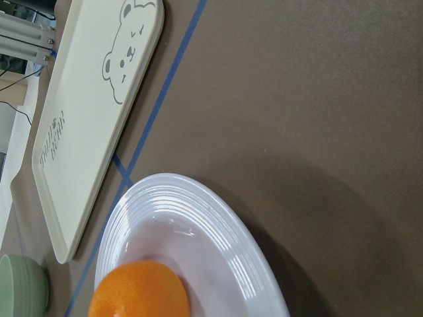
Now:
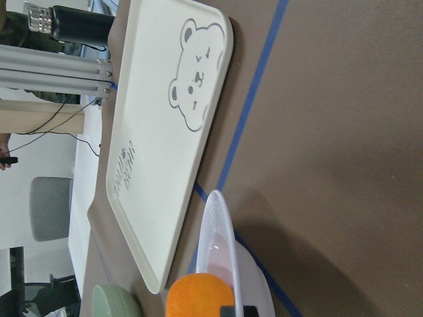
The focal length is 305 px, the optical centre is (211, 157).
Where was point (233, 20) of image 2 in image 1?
[167, 3]
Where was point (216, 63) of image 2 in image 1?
[146, 40]
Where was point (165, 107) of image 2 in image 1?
[98, 78]
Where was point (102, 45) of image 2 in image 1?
[51, 13]
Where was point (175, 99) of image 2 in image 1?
[107, 71]
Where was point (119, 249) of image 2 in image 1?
[37, 221]
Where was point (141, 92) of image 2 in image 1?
[78, 62]
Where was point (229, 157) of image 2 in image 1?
[146, 130]
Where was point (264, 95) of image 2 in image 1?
[181, 73]
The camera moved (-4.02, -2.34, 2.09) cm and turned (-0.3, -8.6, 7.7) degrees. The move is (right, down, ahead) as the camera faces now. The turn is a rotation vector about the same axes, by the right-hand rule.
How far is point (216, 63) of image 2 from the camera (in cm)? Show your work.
Same point in image 1: (146, 40)
Lens distortion: small
Corrected for the turn = (146, 40) rotated by (0.3, 8.6, -7.7) degrees = (178, 48)
Parallax in x = 178 - 216 = -38 px
Pixels from centre = 178 - 211 = -33 px
Depth = (focal length × move right - pixels from centre × move ahead) / parallax = (305 × (-4.02) - (-33) × 2.09) / (-38) = (-1226.1 - (-68.97)) / (-38) = -1157.13 / (-38) = 30.5 cm
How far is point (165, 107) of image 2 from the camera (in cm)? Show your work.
Same point in image 1: (98, 78)
Lens distortion: small
Corrected for the turn = (98, 78) rotated by (0.3, 8.6, -7.7) degrees = (138, 92)
Parallax in x = 138 - 165 = -27 px
Pixels from centre = 138 - 211 = -73 px
Depth = (focal length × move right - pixels from centre × move ahead) / parallax = (305 × (-4.02) - (-73) × 2.09) / (-27) = (-1226.1 - (-152.57)) / (-27) = -1073.53 / (-27) = 39.8 cm
